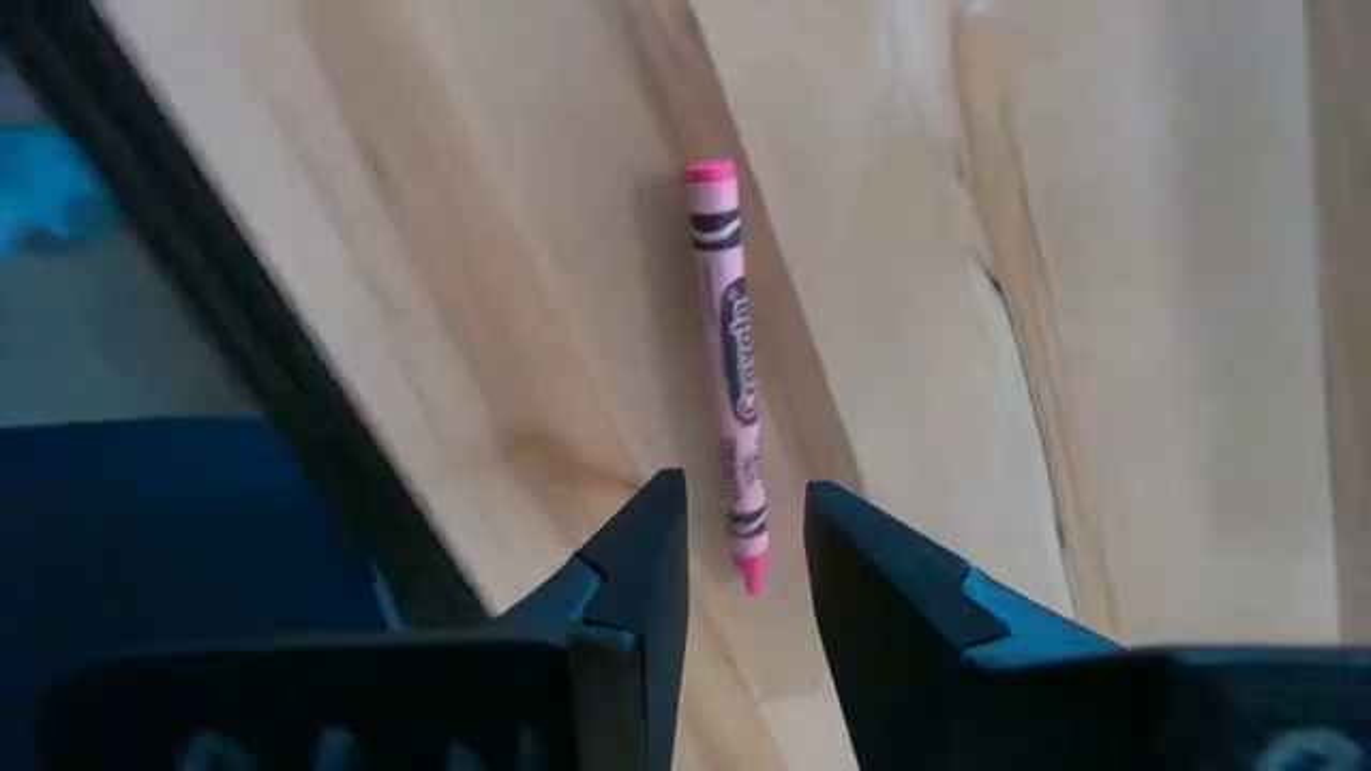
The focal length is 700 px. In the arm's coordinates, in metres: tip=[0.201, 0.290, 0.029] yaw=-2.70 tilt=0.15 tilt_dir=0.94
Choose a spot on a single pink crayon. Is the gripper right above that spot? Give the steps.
Single pink crayon: at (729, 345)
Where the gripper would land: (776, 401)
Gap right in the picture: about -0.009 m
Gap up in the picture: about 0.015 m
Picture right, in the arm's axes = (cos(yaw), sin(yaw)) = (cos(-2.70), sin(-2.70)) = (-0.904, -0.427)
Picture up, in the arm's axes = (-sin(yaw), cos(yaw)) = (0.427, -0.904)
Move = gap right * picture right + gap up * picture up = -0.009 * (-0.904, -0.427) + 0.015 * (0.427, -0.904) = (0.015, -0.010) m
Goal = tip + move = (0.201, 0.290) + (0.015, -0.010) = (0.216, 0.280) m
Distance to move = sqrt(0.015^2 + (-0.010)^2) = 0.018 m
Lined up (within 0.02 m)? 0.018 < 0.02, so yes
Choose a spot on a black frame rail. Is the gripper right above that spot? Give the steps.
Black frame rail: at (238, 322)
Where the gripper would land: (776, 401)
Gap right in the picture: about -0.113 m
Gap up in the picture: about 0.015 m
Picture right, in the arm's axes = (cos(yaw), sin(yaw)) = (cos(-2.70), sin(-2.70)) = (-0.904, -0.427)
Picture up, in the arm's axes = (-sin(yaw), cos(yaw)) = (0.427, -0.904)
Move = gap right * picture right + gap up * picture up = -0.113 * (-0.904, -0.427) + 0.015 * (0.427, -0.904) = (0.109, 0.035) m
Goal = tip + move = (0.201, 0.290) + (0.109, 0.035) = (0.310, 0.325) m
Distance to move = sqrt(0.109^2 + 0.035^2) = 0.114 m
Lined up (within 0.02 m)? 0.114 >= 0.02, so no
